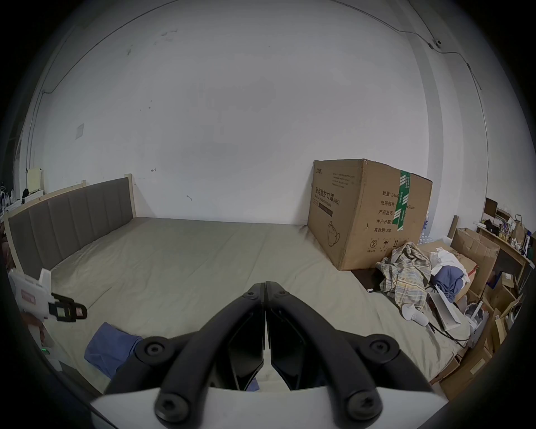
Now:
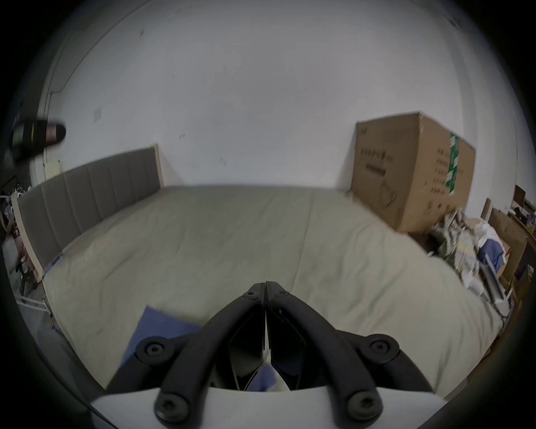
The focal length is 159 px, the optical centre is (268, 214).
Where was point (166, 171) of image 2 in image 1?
[139, 203]
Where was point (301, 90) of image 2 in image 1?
[262, 131]
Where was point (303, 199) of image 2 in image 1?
[257, 238]
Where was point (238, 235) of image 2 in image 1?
[194, 274]
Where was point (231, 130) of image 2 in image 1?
[198, 168]
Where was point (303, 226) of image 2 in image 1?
[248, 267]
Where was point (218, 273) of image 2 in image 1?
[176, 306]
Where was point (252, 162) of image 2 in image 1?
[216, 198]
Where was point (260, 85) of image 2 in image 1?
[226, 126]
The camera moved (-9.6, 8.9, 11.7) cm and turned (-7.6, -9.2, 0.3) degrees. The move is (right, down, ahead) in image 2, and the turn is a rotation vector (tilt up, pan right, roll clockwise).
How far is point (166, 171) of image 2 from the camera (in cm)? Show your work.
Match in image 1: (139, 203)
Lens distortion: too large to triangulate
Depth ≈ 115.2 cm
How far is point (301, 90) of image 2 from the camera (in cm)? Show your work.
Match in image 1: (262, 131)
Lens distortion: too large to triangulate
Depth ≈ 78.3 cm
